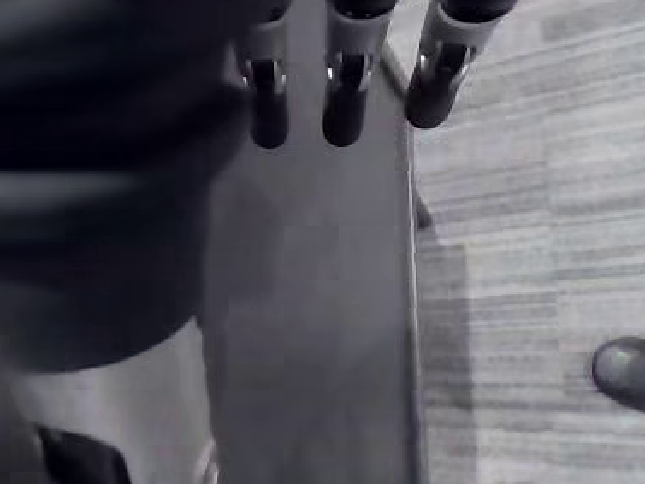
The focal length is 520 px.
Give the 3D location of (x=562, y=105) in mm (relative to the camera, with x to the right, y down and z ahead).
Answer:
(283, -163, 665)

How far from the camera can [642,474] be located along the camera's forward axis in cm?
54.9

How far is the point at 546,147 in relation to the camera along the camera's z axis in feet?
2.165

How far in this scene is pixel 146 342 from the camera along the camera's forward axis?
0.208 feet

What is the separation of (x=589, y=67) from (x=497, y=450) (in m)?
0.463

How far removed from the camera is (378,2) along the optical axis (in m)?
0.102

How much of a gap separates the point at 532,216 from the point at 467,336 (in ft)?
0.528

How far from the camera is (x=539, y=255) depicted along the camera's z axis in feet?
2.080

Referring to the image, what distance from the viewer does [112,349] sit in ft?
0.200

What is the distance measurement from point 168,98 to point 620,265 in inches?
25.46

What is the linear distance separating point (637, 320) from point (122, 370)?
63.4cm

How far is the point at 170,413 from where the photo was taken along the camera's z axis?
0.234 feet

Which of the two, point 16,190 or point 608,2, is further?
point 608,2

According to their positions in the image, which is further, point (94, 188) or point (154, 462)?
point (154, 462)

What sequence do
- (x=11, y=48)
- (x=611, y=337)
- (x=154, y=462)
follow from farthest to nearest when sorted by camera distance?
(x=611, y=337)
(x=154, y=462)
(x=11, y=48)

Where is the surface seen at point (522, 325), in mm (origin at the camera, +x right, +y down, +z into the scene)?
(229, 98, 622)

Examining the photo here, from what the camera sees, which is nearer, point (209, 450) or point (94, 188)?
point (94, 188)

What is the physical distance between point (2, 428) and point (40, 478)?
0.038 ft

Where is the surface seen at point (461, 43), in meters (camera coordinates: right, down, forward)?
(0.032, -0.047, 0.130)

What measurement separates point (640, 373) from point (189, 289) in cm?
61.8

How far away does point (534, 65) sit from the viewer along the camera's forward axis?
2.260ft

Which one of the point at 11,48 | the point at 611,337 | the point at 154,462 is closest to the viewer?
the point at 11,48

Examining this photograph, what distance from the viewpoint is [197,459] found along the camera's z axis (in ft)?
0.259
